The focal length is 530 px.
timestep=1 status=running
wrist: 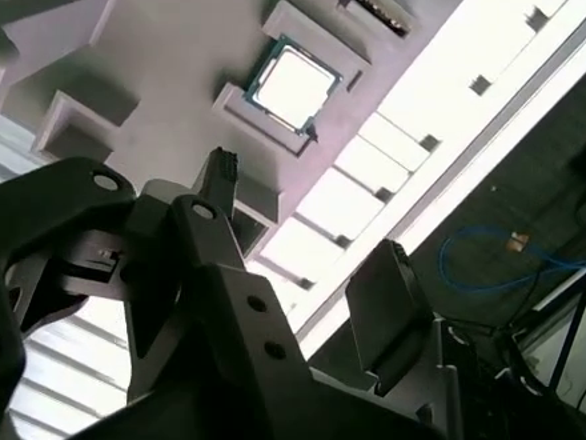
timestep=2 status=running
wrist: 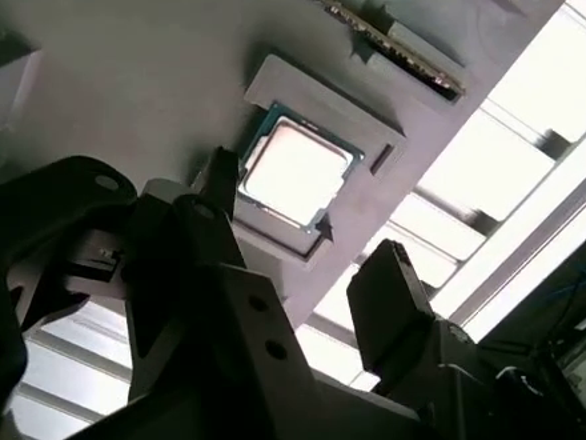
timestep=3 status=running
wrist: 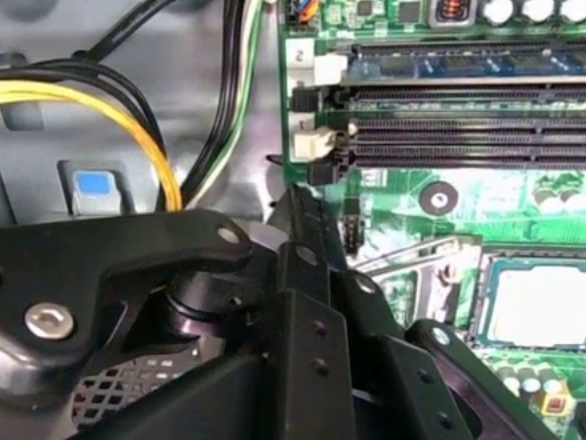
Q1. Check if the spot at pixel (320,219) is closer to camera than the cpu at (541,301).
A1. Yep

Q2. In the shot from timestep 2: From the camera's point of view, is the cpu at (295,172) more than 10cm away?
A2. Yep

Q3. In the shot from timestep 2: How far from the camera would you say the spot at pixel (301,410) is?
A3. That's 7.0cm.

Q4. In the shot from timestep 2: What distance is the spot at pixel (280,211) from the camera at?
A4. Approximately 19.9cm.

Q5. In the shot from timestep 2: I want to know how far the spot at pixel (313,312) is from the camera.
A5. About 24.6cm from the camera.

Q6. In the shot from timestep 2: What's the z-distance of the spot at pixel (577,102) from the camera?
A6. It's roughly 20.3cm from the lens.

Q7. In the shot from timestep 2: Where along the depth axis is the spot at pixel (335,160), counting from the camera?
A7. Close to 18.9cm.

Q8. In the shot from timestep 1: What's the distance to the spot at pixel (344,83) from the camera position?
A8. Around 27.7cm.

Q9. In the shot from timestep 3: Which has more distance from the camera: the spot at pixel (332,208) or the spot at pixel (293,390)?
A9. I think the spot at pixel (332,208).

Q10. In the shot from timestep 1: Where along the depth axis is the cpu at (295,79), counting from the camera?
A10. It's about 27.1cm away.

